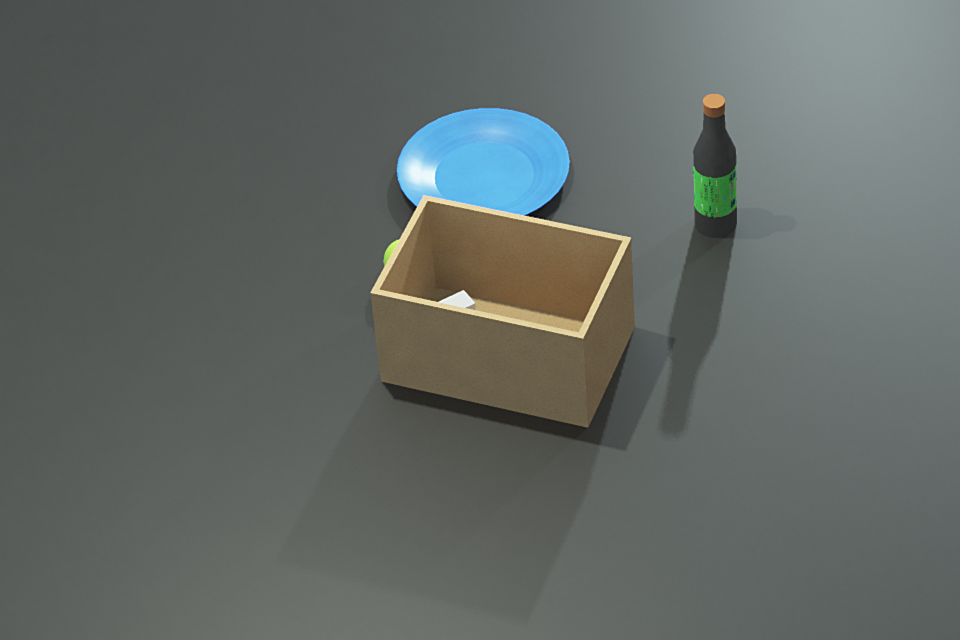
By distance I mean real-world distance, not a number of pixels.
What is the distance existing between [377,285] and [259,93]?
0.66 meters

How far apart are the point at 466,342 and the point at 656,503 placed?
33.5cm

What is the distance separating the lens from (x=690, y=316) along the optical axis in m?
4.55

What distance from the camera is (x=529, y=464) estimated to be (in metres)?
4.37

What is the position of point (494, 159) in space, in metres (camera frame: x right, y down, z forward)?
(0.021, -0.235, 4.798)

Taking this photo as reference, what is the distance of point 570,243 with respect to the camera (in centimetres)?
445.7

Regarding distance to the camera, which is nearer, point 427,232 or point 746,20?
point 427,232

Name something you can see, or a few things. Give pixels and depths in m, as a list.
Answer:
- plate (485, 161): 4.796 m

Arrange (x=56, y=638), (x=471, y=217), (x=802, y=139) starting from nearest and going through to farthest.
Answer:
1. (x=56, y=638)
2. (x=471, y=217)
3. (x=802, y=139)

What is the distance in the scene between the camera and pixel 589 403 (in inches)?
172.86

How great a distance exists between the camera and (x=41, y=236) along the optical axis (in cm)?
474.7

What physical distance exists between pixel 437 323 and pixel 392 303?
0.07 meters

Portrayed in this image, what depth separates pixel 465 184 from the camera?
4.76 metres

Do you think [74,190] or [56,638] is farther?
[74,190]

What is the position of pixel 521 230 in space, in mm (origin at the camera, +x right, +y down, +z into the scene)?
(57, -122, 4474)

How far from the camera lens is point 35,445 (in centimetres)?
445.0

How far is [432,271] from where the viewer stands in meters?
4.58

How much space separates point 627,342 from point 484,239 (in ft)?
0.80
